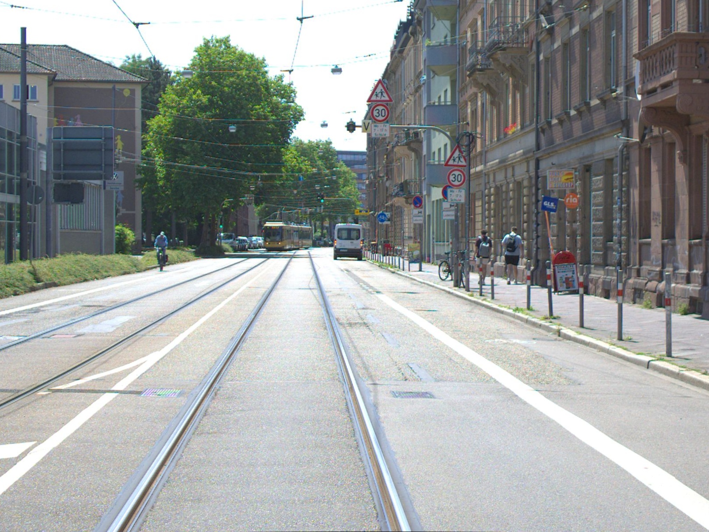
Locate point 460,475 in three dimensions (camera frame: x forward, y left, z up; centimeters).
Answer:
(989, -69, -135)

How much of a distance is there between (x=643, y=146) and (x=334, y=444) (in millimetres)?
23757

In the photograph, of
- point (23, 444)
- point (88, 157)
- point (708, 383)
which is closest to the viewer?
point (23, 444)

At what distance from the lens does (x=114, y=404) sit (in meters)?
13.7

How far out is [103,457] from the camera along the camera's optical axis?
10453mm

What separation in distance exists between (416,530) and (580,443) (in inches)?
150

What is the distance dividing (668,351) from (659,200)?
1302 centimetres

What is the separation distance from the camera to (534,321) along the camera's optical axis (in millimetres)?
28961

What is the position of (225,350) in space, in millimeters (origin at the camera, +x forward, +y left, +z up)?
(20051, 1702, -1110)

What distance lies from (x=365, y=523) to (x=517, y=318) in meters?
22.3

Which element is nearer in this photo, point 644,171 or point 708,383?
point 708,383

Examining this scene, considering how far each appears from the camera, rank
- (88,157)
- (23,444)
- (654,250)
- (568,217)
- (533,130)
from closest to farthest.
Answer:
(23,444) → (654,250) → (568,217) → (533,130) → (88,157)

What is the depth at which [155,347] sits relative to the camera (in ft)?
67.1

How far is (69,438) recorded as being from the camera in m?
11.3

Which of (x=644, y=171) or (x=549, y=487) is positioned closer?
(x=549, y=487)

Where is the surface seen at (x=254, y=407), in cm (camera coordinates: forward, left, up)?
(1352, 89, -125)

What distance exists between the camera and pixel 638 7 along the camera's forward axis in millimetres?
33680

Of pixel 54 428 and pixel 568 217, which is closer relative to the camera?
pixel 54 428

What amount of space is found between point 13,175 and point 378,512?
56.8 m

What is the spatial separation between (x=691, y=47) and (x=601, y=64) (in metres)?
13.5

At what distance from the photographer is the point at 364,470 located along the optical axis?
996 cm

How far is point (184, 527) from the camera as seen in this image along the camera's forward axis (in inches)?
315

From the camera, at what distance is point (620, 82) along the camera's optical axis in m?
36.3
